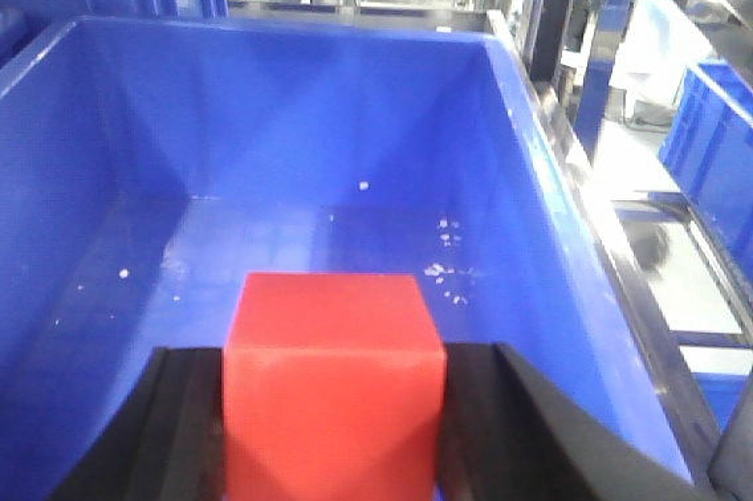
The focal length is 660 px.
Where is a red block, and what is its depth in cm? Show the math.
Location: (336, 359)
Edge pixels: (224, 404), (440, 406)
Size in the image = √((440 - 224)² + (406 - 404)²) = 216 px
Actual size ≈ 3.4 cm
Distance = focal length × actual size / size in the image = 660 × 3.4 / 216 = 10.4 cm
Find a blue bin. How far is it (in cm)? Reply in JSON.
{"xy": [145, 162], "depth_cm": 59.4}
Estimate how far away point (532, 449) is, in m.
0.086
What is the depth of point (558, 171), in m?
0.358
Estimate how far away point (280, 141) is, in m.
0.573
